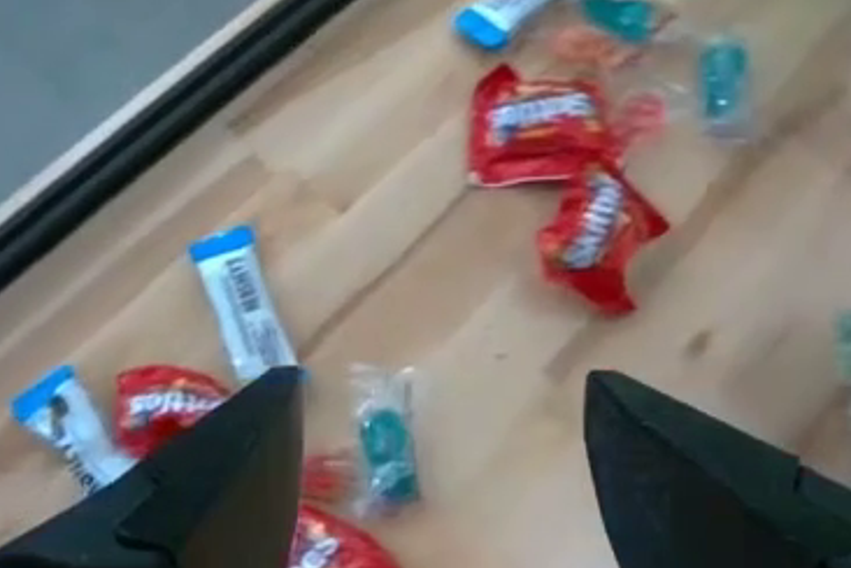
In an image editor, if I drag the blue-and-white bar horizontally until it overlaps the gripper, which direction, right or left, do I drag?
right

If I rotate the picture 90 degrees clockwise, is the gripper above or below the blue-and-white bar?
below

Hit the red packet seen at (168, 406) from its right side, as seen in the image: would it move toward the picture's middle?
no

